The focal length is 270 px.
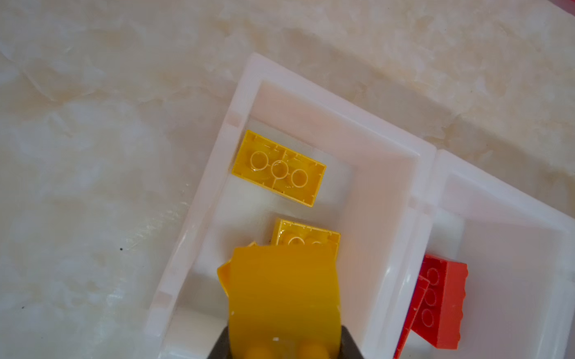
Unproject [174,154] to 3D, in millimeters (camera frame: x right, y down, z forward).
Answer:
(-86, -17, 207)

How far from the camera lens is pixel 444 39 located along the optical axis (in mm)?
264

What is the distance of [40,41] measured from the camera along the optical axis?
19.0 centimetres

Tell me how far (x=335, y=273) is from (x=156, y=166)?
0.17 m

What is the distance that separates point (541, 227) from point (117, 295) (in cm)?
30.6

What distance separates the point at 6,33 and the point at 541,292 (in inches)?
15.67

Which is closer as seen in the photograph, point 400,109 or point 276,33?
point 276,33

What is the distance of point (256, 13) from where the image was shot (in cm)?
22.5

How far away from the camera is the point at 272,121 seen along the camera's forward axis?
8.06 inches

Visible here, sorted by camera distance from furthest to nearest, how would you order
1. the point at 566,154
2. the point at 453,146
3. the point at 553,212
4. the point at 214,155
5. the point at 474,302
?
the point at 566,154, the point at 453,146, the point at 474,302, the point at 553,212, the point at 214,155

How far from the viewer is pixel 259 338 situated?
0.07 metres

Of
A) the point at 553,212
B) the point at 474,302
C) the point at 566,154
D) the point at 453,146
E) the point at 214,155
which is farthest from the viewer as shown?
the point at 566,154

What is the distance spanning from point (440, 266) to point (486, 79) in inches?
7.11

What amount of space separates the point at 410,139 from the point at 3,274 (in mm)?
274

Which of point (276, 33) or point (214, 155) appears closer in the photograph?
point (214, 155)

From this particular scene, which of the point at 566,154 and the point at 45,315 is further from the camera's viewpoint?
the point at 566,154

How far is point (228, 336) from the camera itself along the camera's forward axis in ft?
0.28

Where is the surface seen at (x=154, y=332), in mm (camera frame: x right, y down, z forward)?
(-62, 67, 128)

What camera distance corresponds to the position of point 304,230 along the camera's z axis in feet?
0.67

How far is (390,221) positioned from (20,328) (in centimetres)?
25.1

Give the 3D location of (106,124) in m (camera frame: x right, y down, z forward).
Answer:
(-0.131, -0.037, 0.197)

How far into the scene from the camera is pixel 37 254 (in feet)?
0.61

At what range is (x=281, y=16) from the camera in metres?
0.23
